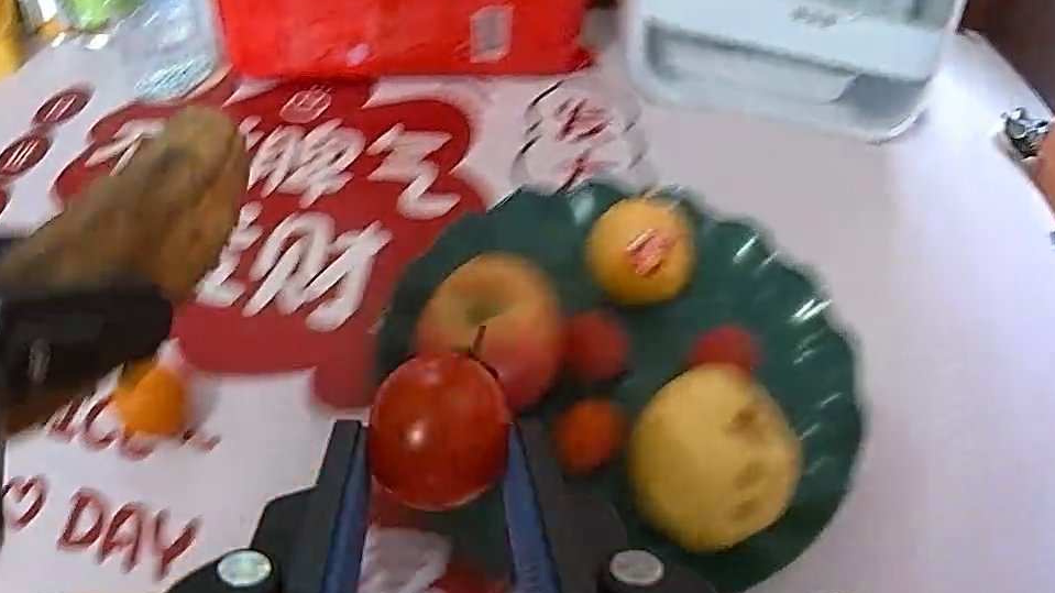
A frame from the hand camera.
hey, quick one: if someone slid the plate located at [742, 284] over to the tomato located at [442, 418], would it be getting closer to the camera or farther from it?
Options: closer | farther

closer

If the robot picked up the tomato located at [442, 418] and set it down at the orange located at [149, 398], would the object move farther from the camera or closer to the camera?
Options: closer | farther

farther

If the orange located at [149, 398] were picked up and set down at the plate located at [742, 284], which way would it have moved across the image: left or right?
Options: left | right

right

Taking the tomato located at [442, 418] as the reference point, is the orange located at [149, 398] to the right or to the left in the picture?
Options: left | right

left

Would the tomato located at [442, 418] be narrow enough to fit between fingers spread 5.3cm apart?
Options: No | Yes

Yes

Which direction in the image, down or up, should the plate located at [742, 284] be moved toward the tomato located at [442, 418]?
Options: down | up

down

